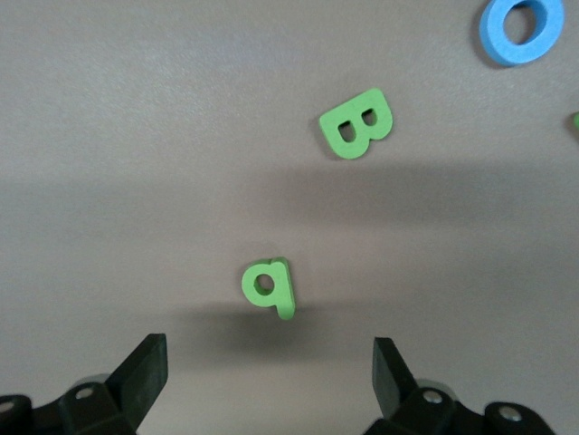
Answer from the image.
How far does the spot at pixel (118,270) lie from the point of view of this shot?
=> 18.6 cm.
In three-dimensional space, how far apart are the small green letter at pixel (269,287) and the spot at pixel (118,270)?
=> 8.1 cm.
Checking: how far is the small green letter at pixel (269,287) from my camera right now?
=> 18.8 cm.
what depth is the spot at pixel (30,203) at
=> 17.8 cm.
i need the depth for the spot at pixel (283,333)
=> 19.4 cm.
How far would I have to move to get from the spot at pixel (563,333) to the spot at pixel (98,393) in a straight line?
=> 22.7 cm.
Please tell me the depth of the spot at pixel (98,393) as seen from the camera.
=> 10.4 cm.
